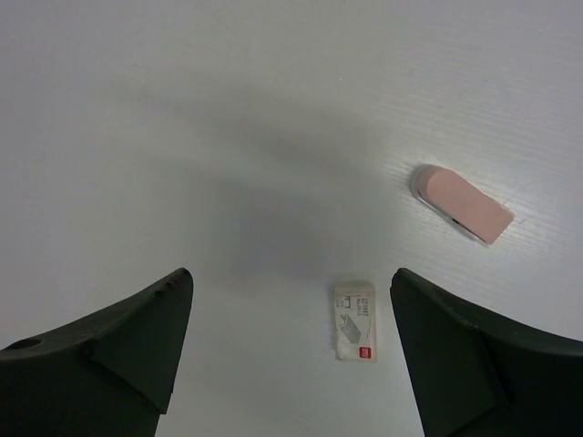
[request] Let me know the depth of the pink eraser at pixel (460, 203). A rough figure will do.
[reply] That's 21 cm.
[request] What's the depth of the small white block at pixel (355, 320) in this frame? A rough figure will do.
[reply] It's roughly 26 cm from the lens.
[request] The small white block at pixel (355, 320) and the pink eraser at pixel (460, 203): distance? A rough figure will do.
[reply] About 11 cm apart.
[request] When you look at this photo, can you tell me which of the two, pixel (122, 418) or pixel (189, 340), is positioned farther away from the camera that took it?
[reply] Looks like pixel (189, 340).
[request] Who's closer to the camera, pixel (298, 90) or pixel (494, 221)?
[reply] Pixel (494, 221) sits closer.
[request] Which is farther from the spot the photo was taken from, pixel (246, 370) or pixel (432, 120)?
[reply] Pixel (246, 370) is the farther one.
[request] What's the depth of pixel (395, 211) in this frame? A rough figure will do.
[reply] 25 cm from the camera.
[request] How far apart are pixel (122, 418) and pixel (189, 340) in real space, point to point? A rough figure will do.
[reply] approx 22 cm
